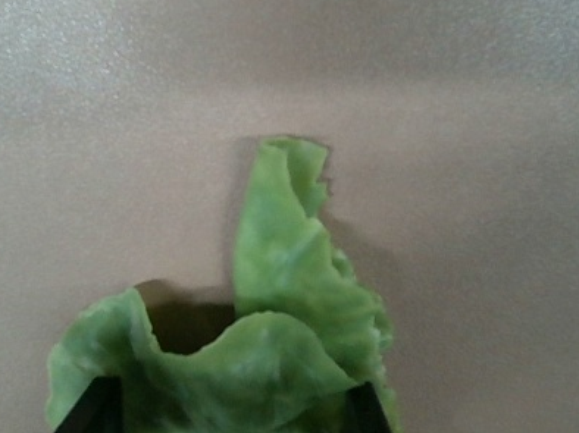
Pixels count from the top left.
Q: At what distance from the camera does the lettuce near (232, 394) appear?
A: The lettuce near (232, 394) appears at a camera distance of 5.3in.
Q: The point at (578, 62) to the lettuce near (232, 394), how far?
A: The point at (578, 62) and the lettuce near (232, 394) sit about 4.4in from each other.
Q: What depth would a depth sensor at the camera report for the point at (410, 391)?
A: Measured from the camera, the point at (410, 391) is 6.4in away.
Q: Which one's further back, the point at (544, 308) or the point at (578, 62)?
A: Given the point at (544, 308) and the point at (578, 62), the farther one from the lens is the point at (544, 308).
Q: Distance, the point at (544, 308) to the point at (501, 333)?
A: Straight-line distance, the point at (544, 308) to the point at (501, 333): 0.5in.
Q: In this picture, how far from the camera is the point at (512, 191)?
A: The point at (512, 191) lies at roughly 5.6in from the camera.
